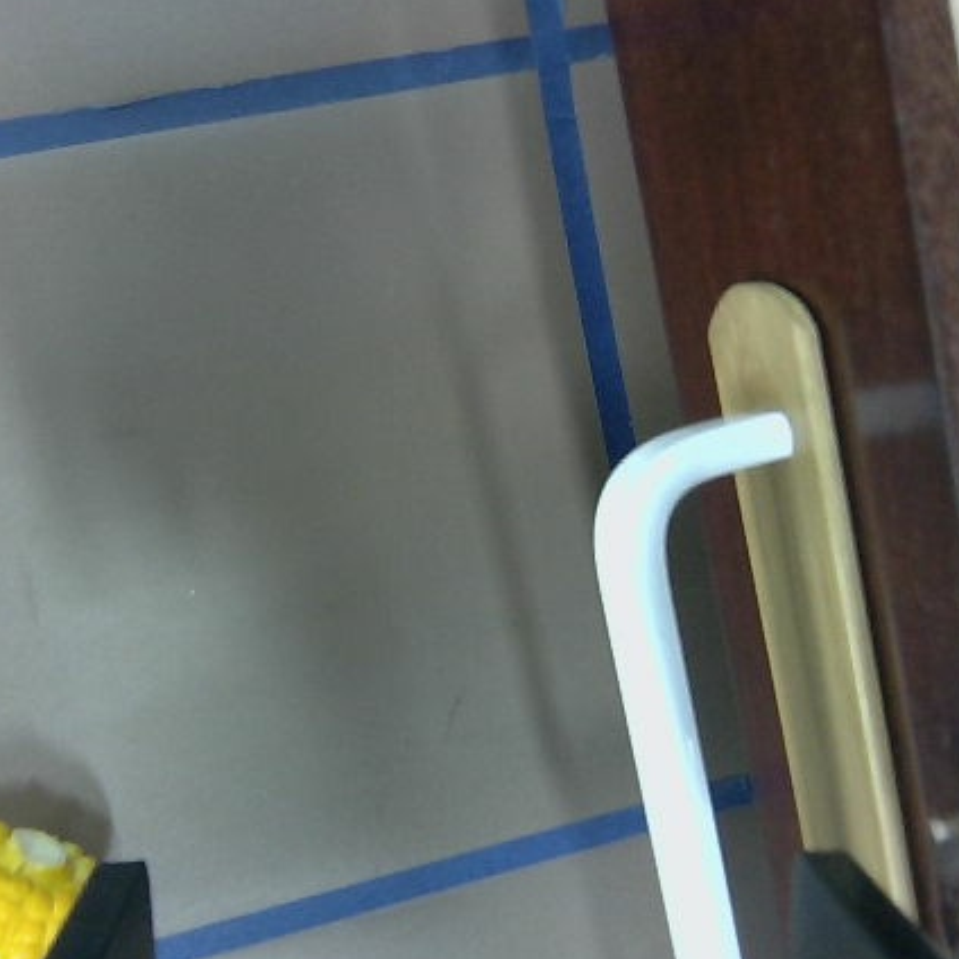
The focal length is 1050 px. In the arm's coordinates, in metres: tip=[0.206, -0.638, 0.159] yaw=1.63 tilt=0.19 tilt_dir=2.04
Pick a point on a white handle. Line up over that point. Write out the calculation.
White handle: pixel (695, 455)
Spot straight below the gripper: (338, 679)
Gap right in the picture ~ 0.040 m
Gap up in the picture ~ 0.064 m
Picture right, in the arm's axes = (cos(yaw), sin(yaw)) = (cos(1.63), sin(1.63)) = (-0.059, 0.998)
Picture up, in the arm's axes = (-sin(yaw), cos(yaw)) = (-0.998, -0.059)
Move = gap right * picture right + gap up * picture up = 0.040 * (-0.059, 0.998) + 0.064 * (-0.998, -0.059) = (-0.066, 0.036) m
Goal = tip + move = (0.206, -0.638) + (-0.066, 0.036) = (0.140, -0.602) m
Length of the move = sqrt((-0.066)**2 + 0.036**2) = 0.075 m
Lined up already (within 0.02 m)? 0.075 >= 0.02, so no
